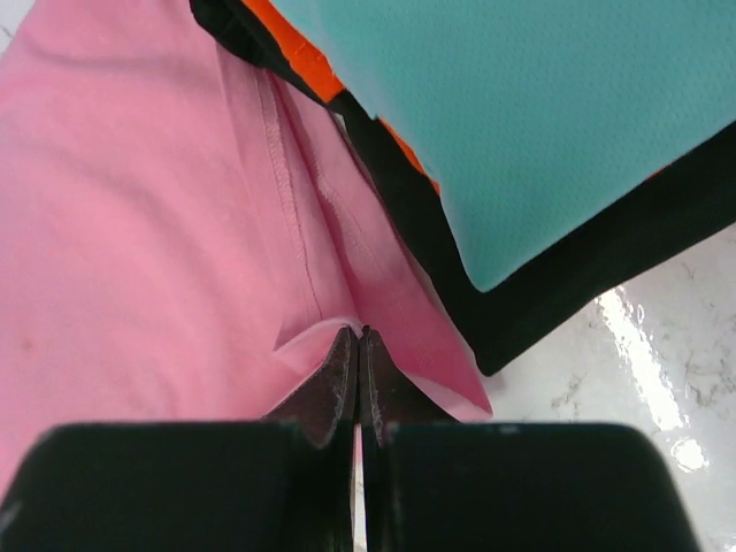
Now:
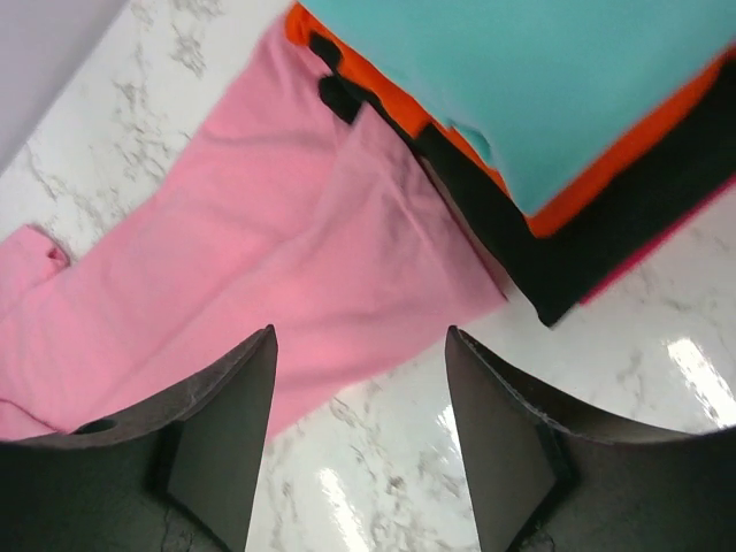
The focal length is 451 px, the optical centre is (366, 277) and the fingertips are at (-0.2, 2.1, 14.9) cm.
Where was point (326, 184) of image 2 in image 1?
[212, 138]
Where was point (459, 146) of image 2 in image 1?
[390, 135]
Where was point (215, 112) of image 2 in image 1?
[40, 9]
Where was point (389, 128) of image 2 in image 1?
[292, 84]
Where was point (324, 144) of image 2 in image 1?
[207, 81]
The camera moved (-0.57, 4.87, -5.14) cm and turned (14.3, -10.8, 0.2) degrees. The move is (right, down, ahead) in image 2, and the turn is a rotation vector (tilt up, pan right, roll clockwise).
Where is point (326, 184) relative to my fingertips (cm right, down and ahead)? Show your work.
Match in image 1: (212, 138)
Lens distortion: small
Corrected for the turn = (212, 138) rotated by (-14.3, 10.8, -0.2) degrees = (307, 259)
Parallax in y = 259 - 184 = 75 px
Pixels from centre = 259 - 277 = -18 px
Depth = (focal length · move down - pixels from centre · move ahead) / parallax = (451 · 4.87 - (-18) · (-5.14)) / 75 = (2196.37 - 92.52) / 75 = 2103.85 / 75 = 28.1 cm
Right of the camera = (x - centre x) · depth / focal length = (326 - 366) · 28.1 / 451 = -2.5 cm
Down from the camera = (y - centre y) · depth / focal length = (184 - 277) · 28.1 / 451 = -5.8 cm
From the fingertips = (right, down, depth) - fingertips = (-2.5, -5.8, 28.1) - (-0.2, 2.1, 14.9) = (-2.3, -7.9, 13.2) cm
Is that point where the fingertips would close? no
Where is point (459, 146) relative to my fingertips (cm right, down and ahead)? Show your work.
Match in image 1: (390, 135)
Lens distortion: small
Corrected for the turn = (390, 135) rotated by (-14.3, 10.8, -0.2) degrees = (474, 250)
Parallax in y = 250 - 146 = 104 px
Pixels from centre = 250 - 277 = -27 px
Depth = (focal length · move down - pixels from centre · move ahead) / parallax = (451 · 4.87 - (-27) · (-5.14)) / 104 = (2196.37 - 138.78) / 104 = 2057.59 / 104 = 19.8 cm
Right of the camera = (x - centre x) · depth / focal length = (459 - 366) · 19.8 / 451 = 4.1 cm
Down from the camera = (y - centre y) · depth / focal length = (146 - 277) · 19.8 / 451 = -5.8 cm
From the fingertips = (right, down, depth) - fingertips = (4.1, -5.8, 19.8) - (-0.2, 2.1, 14.9) = (4.3, -7.9, 4.9) cm
Is that point where the fingertips would close? no
